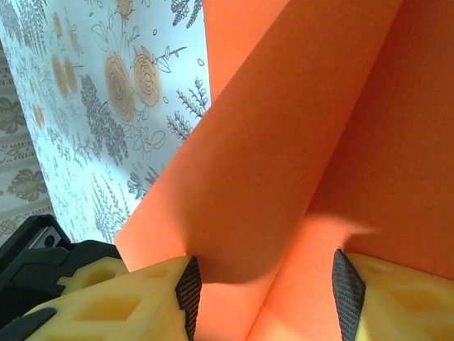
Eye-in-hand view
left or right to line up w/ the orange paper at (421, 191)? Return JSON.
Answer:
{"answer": "right"}
